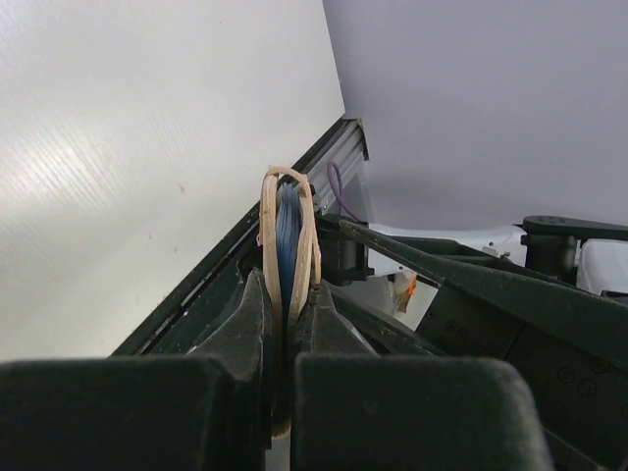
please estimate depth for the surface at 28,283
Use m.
0.303 meters
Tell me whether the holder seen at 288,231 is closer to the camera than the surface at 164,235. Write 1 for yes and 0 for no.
1
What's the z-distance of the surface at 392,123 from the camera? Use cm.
71.4 centimeters
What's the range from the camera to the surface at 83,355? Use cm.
35.0 centimeters
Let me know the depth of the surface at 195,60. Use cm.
41.0 centimeters
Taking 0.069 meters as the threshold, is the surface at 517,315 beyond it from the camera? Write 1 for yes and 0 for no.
1
